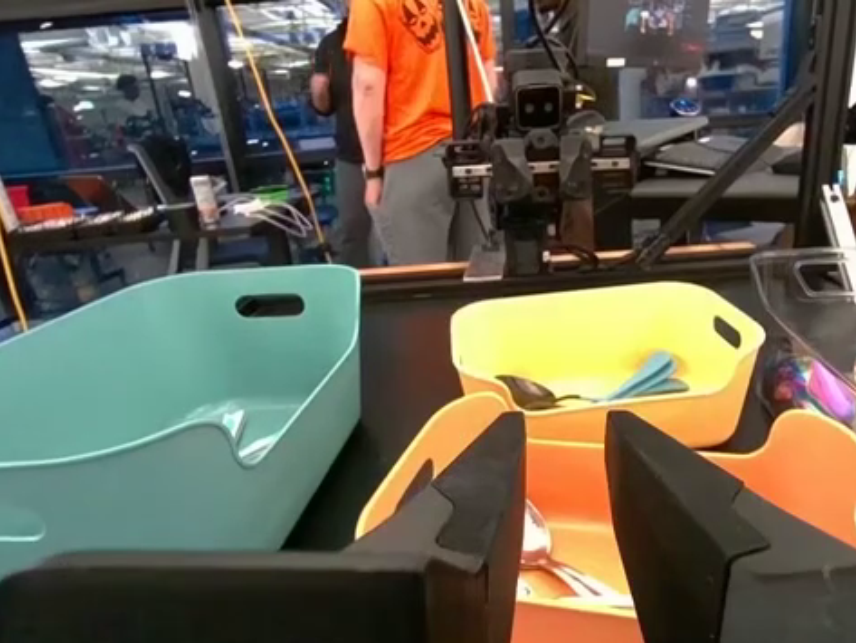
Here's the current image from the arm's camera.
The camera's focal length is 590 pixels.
(1) Identify whether the yellow bin at (x=569, y=341) is left or right of the gripper in the image. Reply in plain English.
Solution: Right, that's it.
(2) How far into the scene is the yellow bin at (x=569, y=341), counting from the camera? Reply in plain English.
Solution: Estimated at 495 millimetres.
